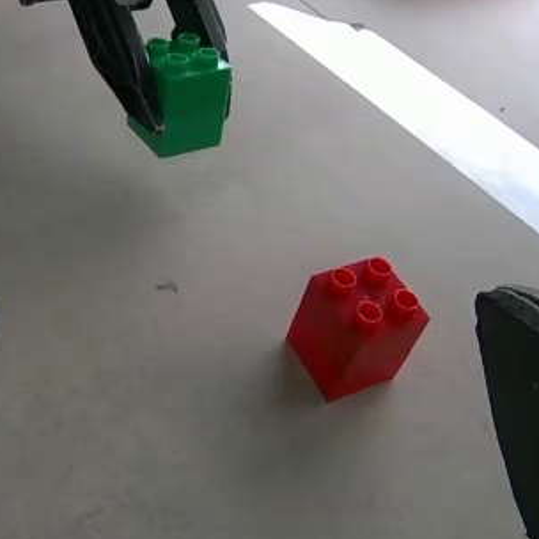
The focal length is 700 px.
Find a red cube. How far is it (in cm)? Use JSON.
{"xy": [357, 327], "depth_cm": 22.7}
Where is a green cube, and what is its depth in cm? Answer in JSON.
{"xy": [192, 77], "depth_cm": 27.5}
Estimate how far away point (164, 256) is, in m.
0.285
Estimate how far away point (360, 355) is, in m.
0.232
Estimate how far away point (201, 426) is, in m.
0.233
